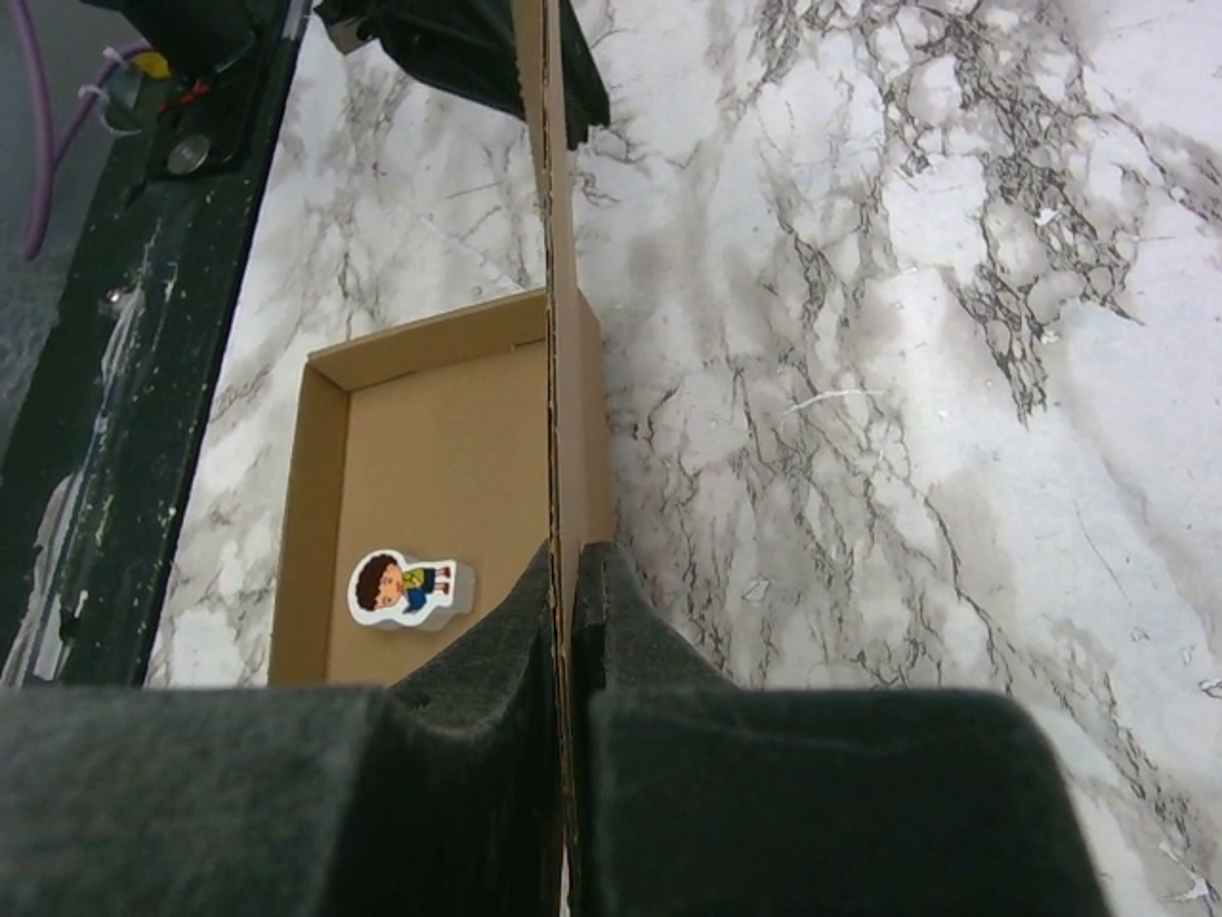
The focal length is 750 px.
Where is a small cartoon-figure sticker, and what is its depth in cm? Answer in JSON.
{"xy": [396, 591], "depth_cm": 29.7}
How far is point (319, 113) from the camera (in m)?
0.45
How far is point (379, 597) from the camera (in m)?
0.30
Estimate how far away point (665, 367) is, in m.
0.32
